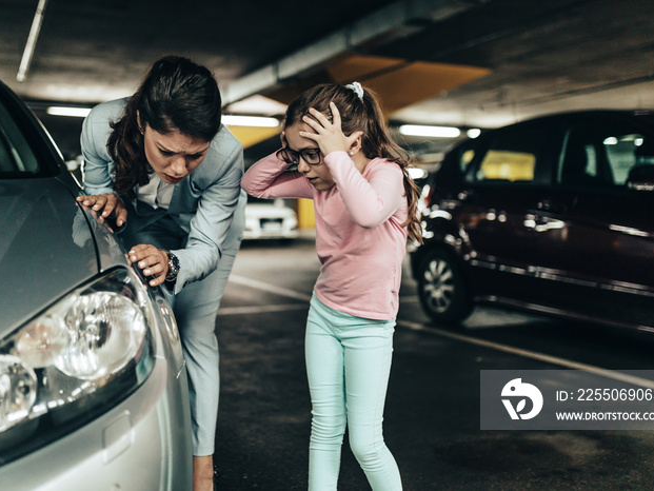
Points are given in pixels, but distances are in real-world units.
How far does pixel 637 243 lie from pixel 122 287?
3.43 metres

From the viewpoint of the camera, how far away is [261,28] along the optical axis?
11814 millimetres

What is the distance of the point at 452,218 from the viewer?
520 centimetres

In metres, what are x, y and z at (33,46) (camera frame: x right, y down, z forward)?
(-5.65, -3.81, 12.36)

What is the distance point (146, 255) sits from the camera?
1604 millimetres

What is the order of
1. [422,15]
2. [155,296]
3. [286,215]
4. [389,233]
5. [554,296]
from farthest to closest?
1. [286,215]
2. [422,15]
3. [554,296]
4. [389,233]
5. [155,296]

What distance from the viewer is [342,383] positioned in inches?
76.0

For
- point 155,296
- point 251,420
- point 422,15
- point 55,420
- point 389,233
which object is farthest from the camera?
point 422,15

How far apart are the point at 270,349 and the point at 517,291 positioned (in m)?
1.82

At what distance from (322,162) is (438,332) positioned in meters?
3.66

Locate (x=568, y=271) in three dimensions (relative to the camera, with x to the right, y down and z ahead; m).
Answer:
(1.60, 0.17, 4.33)

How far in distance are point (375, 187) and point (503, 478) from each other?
1.44m

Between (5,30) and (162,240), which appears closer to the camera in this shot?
(162,240)

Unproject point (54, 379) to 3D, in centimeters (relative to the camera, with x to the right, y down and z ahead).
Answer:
(-50, 25, 118)

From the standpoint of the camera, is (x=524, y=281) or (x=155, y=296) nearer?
(x=155, y=296)

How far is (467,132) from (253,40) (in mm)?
13599

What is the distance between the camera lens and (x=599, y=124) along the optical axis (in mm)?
4386

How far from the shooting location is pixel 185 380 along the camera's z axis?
1.53 meters

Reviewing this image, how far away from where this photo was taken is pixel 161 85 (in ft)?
5.67

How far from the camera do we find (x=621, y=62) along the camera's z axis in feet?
45.5

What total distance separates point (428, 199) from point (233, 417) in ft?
10.00

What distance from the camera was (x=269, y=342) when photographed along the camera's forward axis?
4797 millimetres

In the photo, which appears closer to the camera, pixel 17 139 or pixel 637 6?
pixel 17 139
